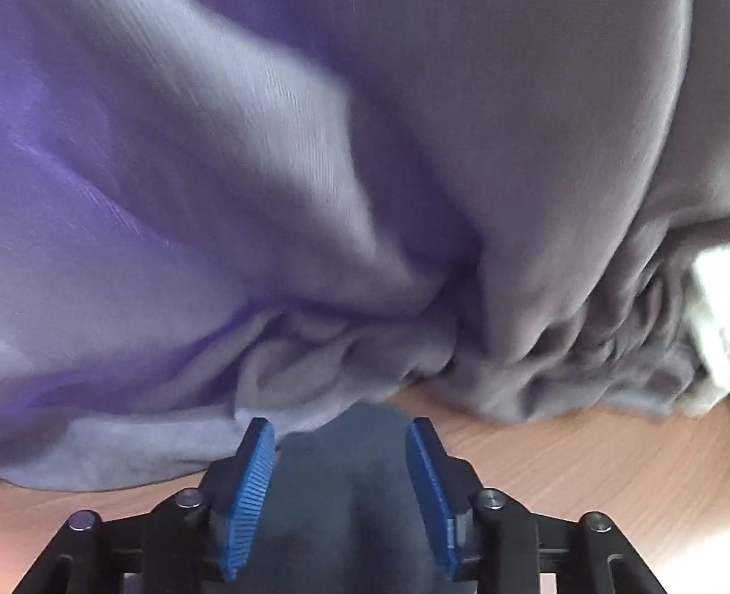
| farther from viewpoint the surface at (610, 374) vs the surface at (70, 349) | The surface at (610, 374). |
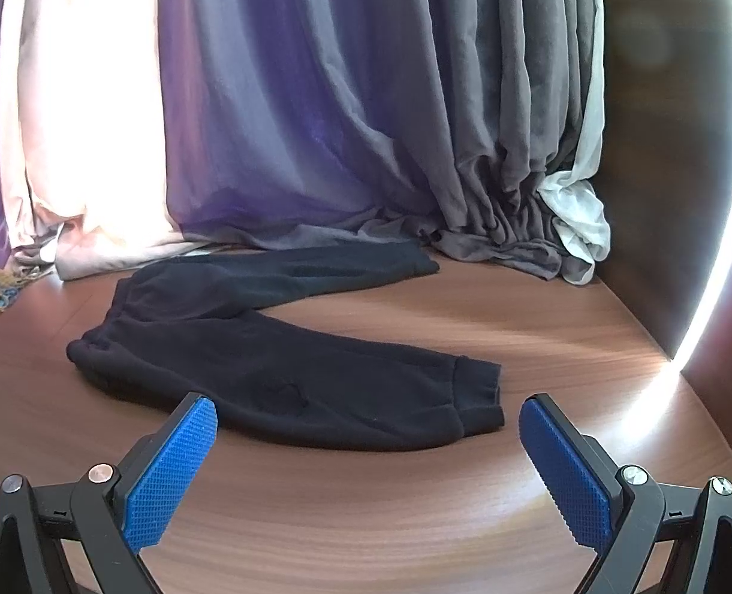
| farther from viewpoint the surface at (656, 291) vs the surface at (380, 133) | The surface at (380, 133). |
